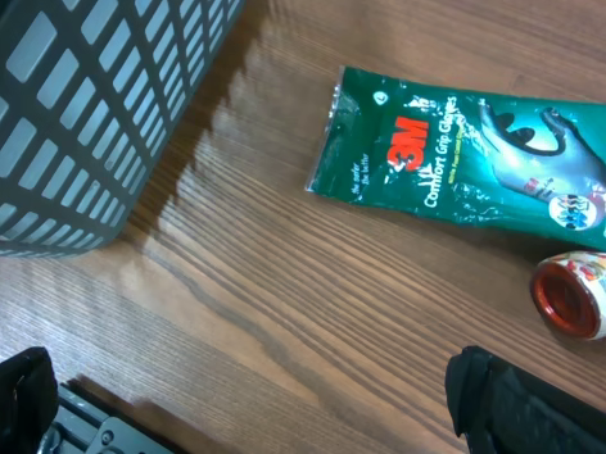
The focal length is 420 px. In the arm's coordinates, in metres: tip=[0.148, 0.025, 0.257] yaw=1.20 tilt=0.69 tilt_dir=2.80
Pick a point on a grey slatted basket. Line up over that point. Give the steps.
Grey slatted basket: pixel (32, 135)
Spot straight below the gripper: (262, 337)
Gap right in the picture ≈ -0.102 m
Gap up in the picture ≈ 0.091 m
Picture right, in the arm's axes = (cos(yaw), sin(yaw)) = (cos(1.20), sin(1.20)) = (0.362, 0.932)
Picture up, in the arm's axes = (-sin(yaw), cos(yaw)) = (-0.932, 0.362)
Move = gap right × picture right + gap up × picture up = -0.102 × (0.362, 0.932) + 0.091 × (-0.932, 0.362) = (-0.122, -0.062) m
Goal = tip + move = (0.148, 0.025) + (-0.122, -0.062) = (0.026, -0.037) m
Distance to move = √((-0.122)² + (-0.062)²) = 0.137 m
Lined up before the move (within 0.02 m)? 0.137 ≥ 0.02, so no
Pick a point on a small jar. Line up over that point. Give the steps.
Small jar: pixel (597, 291)
Spot straight below the gripper: (262, 337)
Gap right in the picture ≈ 0.241 m
Gap up in the picture ≈ 0.036 m
Picture right, in the arm's axes = (cos(yaw), sin(yaw)) = (cos(1.20), sin(1.20)) = (0.362, 0.932)
Picture up, in the arm's axes = (-sin(yaw), cos(yaw)) = (-0.932, 0.362)
Move = gap right × picture right + gap up × picture up = 0.241 × (0.362, 0.932) + 0.036 × (-0.932, 0.362) = (0.054, 0.238) m
Goal = tip + move = (0.148, 0.025) + (0.054, 0.238) = (0.202, 0.263) m
Distance to move = √(0.054² + 0.238²) = 0.244 m
Lined up before the move (within 0.02 m)? 0.244 ≥ 0.02, so no
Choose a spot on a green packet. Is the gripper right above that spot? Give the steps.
Green packet: pixel (546, 167)
Spot straight below the gripper: (262, 337)
Gap right in the picture ≈ 0.233 m
Gap up in the picture ≈ 0.139 m
Picture right, in the arm's axes = (cos(yaw), sin(yaw)) = (cos(1.20), sin(1.20)) = (0.362, 0.932)
Picture up, in the arm's axes = (-sin(yaw), cos(yaw)) = (-0.932, 0.362)
Move = gap right × picture right + gap up × picture up = 0.233 × (0.362, 0.932) + 0.139 × (-0.932, 0.362) = (-0.045, 0.267) m
Goal = tip + move = (0.148, 0.025) + (-0.045, 0.267) = (0.103, 0.292) m
Distance to move = √((-0.045)² + 0.267²) = 0.271 m
Lined up (within 0.02 m)? 0.271 ≥ 0.02, so no
